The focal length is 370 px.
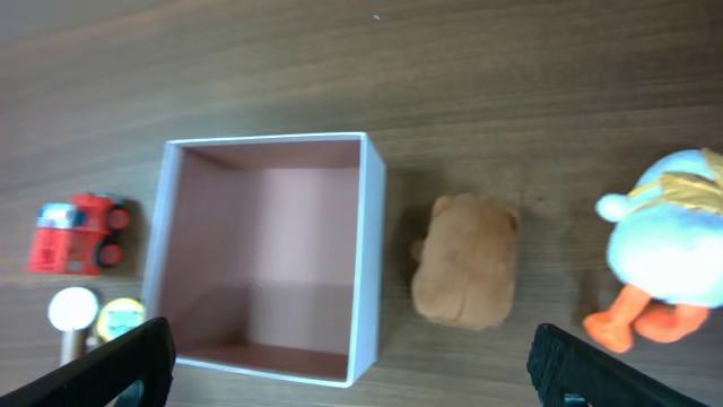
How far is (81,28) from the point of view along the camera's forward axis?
0.540m

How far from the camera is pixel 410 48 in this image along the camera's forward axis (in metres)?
0.405

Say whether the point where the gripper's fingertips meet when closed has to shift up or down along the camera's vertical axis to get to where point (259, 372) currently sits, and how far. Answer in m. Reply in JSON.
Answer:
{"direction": "down", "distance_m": 0.098}

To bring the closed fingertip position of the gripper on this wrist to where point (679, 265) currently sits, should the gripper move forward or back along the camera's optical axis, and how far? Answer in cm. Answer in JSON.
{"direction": "forward", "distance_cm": 15.1}

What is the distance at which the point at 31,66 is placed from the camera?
55.0 cm

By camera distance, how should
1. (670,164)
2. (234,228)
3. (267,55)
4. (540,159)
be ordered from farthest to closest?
(267,55) > (234,228) > (540,159) > (670,164)

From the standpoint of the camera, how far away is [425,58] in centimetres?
39.8

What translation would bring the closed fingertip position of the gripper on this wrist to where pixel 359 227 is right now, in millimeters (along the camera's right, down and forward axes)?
(1, -15, 191)

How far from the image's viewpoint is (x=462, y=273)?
0.271 meters

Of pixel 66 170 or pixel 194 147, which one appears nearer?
pixel 194 147

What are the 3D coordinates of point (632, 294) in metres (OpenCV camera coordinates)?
(0.208, 0.070, 0.275)

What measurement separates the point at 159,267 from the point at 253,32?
0.311 metres

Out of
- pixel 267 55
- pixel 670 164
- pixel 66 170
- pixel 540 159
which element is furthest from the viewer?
pixel 66 170

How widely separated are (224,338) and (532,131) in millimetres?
376

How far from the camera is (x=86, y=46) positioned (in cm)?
53.0

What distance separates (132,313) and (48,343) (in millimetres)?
134

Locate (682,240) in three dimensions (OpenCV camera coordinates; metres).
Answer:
(0.219, 0.026, 0.245)

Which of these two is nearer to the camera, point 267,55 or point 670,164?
point 670,164

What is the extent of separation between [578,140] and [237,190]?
0.357m

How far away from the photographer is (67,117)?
51.0cm

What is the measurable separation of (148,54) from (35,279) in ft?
1.075

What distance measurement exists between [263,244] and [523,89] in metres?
0.314

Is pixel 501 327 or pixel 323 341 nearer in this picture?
pixel 501 327

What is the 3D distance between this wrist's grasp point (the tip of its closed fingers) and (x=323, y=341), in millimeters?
288

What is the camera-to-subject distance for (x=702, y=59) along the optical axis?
33.3 centimetres

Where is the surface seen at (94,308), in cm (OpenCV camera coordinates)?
(-31.4, 12.6, 43.1)

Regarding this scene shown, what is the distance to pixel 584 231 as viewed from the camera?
1.073 ft
